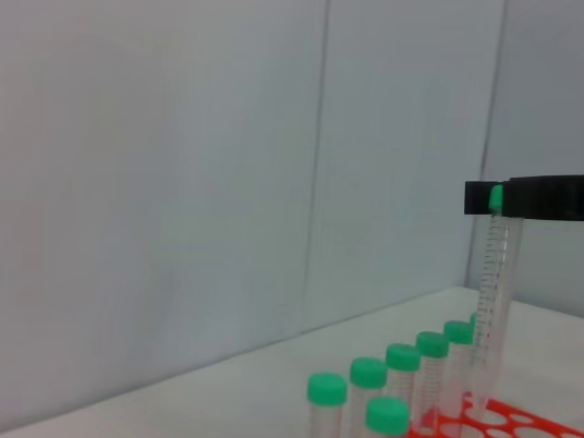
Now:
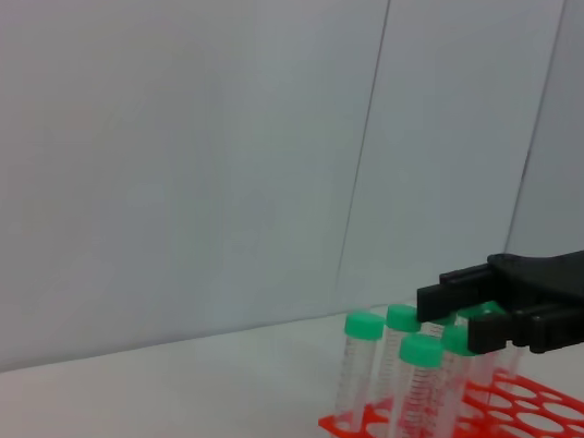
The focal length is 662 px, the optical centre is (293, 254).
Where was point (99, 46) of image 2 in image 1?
[30, 102]
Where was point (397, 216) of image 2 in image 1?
[359, 226]
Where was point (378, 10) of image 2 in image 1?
[320, 25]
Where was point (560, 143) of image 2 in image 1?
[515, 133]
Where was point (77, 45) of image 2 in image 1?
[6, 105]
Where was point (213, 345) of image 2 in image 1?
[181, 387]
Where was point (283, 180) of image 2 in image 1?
[239, 208]
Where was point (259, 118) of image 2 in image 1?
[208, 150]
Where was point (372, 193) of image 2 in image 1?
[331, 207]
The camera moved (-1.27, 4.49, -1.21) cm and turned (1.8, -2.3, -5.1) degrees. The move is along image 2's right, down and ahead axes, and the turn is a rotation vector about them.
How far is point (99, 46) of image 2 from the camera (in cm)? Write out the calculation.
In image 1: (30, 102)
Lens distortion: small
With the camera's turn undone = (30, 102) rotated by (-1.8, 2.3, 5.1) degrees = (75, 105)
Disparity in y = 105 − 46 = 59 px
Pixels from centre = 105 − 254 = -149 px
Depth = (focal length × move down − pixels from centre × move ahead) / disparity = (662 × 4.49 − (-149) × (-1.21)) / 59 = (2972.38 − 180.29) / 59 = 2792.09 / 59 = 47.3 cm
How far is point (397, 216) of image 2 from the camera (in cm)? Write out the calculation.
In image 1: (359, 226)
Lens distortion: small
With the camera's turn undone = (359, 226) rotated by (-1.8, 2.3, 5.1) degrees = (387, 254)
Disparity in y = 254 − 216 = 38 px
Pixels from centre = 254 − 254 = 0 px
Depth = (focal length × move down − pixels from centre × move ahead) / disparity = (662 × 4.49 − 0 × (-1.21)) / 38 = (2972.38 − 0) / 38 = 2972.38 / 38 = 78.2 cm
